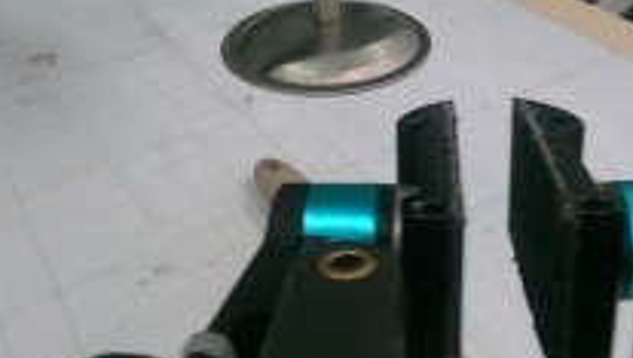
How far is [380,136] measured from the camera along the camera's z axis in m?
0.38

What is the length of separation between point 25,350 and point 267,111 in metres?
0.19

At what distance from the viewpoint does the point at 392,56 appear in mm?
453

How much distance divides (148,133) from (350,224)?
0.34 m

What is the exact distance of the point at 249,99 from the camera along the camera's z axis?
0.42 metres

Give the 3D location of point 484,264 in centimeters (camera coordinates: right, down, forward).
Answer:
(7.7, 3.9, 29.8)

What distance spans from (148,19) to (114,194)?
8.36 inches

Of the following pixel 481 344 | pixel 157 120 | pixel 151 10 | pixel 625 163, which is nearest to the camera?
pixel 481 344

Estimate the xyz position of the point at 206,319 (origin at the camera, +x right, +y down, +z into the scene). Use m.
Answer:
(-0.043, 0.057, 0.285)

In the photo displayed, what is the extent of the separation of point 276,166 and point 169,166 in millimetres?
63

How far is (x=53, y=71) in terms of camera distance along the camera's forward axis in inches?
18.25

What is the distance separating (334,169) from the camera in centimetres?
36.1

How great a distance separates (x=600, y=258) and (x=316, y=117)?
0.34 m

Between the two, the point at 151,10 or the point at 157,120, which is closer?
the point at 157,120

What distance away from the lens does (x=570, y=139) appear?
8.2cm

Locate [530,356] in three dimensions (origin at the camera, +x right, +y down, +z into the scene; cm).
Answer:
(8.4, 7.0, 25.7)

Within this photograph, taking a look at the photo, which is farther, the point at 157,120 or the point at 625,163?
the point at 157,120

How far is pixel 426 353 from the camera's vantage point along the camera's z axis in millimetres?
81

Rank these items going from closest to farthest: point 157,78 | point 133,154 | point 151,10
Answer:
point 133,154 → point 157,78 → point 151,10

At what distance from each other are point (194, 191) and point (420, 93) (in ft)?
0.51

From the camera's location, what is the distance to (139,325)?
28.6 centimetres

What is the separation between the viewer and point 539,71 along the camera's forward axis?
1.423 ft
